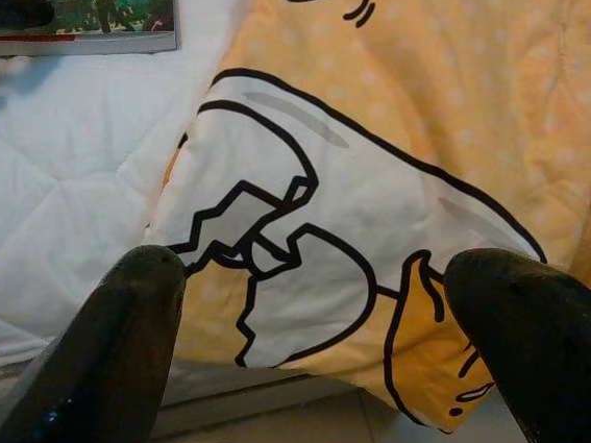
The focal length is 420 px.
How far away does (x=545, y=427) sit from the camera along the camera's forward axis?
0.073m

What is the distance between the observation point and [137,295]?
0.248 ft

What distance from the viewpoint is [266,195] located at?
10.37 inches

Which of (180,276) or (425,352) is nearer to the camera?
(180,276)

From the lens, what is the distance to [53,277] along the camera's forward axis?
0.258 meters

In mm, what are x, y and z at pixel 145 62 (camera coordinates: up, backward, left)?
(114, -304, 108)

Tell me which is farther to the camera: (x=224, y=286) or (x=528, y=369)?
(x=224, y=286)

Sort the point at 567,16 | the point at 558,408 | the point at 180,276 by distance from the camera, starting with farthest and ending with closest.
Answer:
the point at 567,16
the point at 180,276
the point at 558,408

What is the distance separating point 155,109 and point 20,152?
8.8 cm

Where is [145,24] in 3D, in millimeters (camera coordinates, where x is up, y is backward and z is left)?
(144, -310, 110)

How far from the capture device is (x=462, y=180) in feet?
0.905

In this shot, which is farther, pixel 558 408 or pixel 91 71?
pixel 91 71

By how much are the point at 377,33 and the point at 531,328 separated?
263 millimetres

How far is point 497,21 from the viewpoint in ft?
0.970

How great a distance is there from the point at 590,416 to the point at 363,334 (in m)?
0.252

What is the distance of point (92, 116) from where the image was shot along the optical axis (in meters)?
0.282

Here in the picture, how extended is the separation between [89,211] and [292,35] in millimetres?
177

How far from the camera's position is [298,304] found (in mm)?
289

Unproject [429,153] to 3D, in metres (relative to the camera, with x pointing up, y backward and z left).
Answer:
(0.044, -0.281, -0.088)

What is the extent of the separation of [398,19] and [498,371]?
0.866 feet

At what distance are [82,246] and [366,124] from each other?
19.6 cm

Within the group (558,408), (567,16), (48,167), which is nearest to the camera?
(558,408)

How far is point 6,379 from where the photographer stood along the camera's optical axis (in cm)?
28.8
